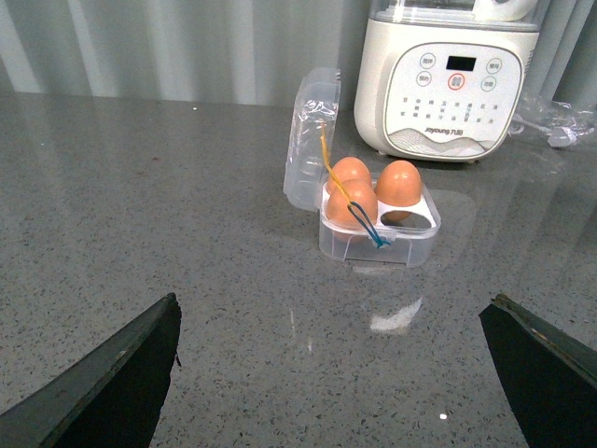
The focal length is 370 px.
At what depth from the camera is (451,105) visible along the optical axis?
439 mm

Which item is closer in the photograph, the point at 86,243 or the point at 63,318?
the point at 63,318

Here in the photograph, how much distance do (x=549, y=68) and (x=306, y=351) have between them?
27.62 inches

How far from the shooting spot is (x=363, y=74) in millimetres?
494

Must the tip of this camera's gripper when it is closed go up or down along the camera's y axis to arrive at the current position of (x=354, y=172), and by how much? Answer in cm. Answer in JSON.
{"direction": "up", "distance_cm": 7.2}

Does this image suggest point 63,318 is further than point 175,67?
No

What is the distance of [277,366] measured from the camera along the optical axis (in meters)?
0.226

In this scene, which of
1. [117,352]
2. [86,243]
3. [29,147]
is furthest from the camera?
[29,147]

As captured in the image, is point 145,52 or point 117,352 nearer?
point 117,352

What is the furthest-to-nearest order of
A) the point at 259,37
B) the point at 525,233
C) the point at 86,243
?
the point at 259,37, the point at 525,233, the point at 86,243

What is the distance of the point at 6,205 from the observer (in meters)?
0.373

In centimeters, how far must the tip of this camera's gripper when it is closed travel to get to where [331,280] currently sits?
19.5

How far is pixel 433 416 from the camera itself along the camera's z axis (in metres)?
0.204

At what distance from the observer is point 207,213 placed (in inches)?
14.77

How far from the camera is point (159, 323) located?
8.5cm

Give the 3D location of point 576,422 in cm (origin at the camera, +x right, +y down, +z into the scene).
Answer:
(5.4, 3.8, 7.2)

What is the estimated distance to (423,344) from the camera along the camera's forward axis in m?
0.246

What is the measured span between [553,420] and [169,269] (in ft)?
0.891

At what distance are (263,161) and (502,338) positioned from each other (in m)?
0.430

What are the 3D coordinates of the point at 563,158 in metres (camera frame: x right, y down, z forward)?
(0.401, -0.108, 0.557)

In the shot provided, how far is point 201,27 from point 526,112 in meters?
0.589

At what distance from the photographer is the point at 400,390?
0.216 metres

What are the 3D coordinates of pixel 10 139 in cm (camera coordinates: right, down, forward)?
(-40.9, -12.8, 52.4)

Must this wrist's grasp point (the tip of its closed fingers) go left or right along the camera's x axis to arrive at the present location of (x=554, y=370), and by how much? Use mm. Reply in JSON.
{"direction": "right", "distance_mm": 44}

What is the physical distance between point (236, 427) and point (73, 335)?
0.416 ft

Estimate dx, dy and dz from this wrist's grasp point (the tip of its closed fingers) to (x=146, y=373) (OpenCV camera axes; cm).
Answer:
(-4.2, 1.0, -2.0)

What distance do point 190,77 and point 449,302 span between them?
63.9 cm
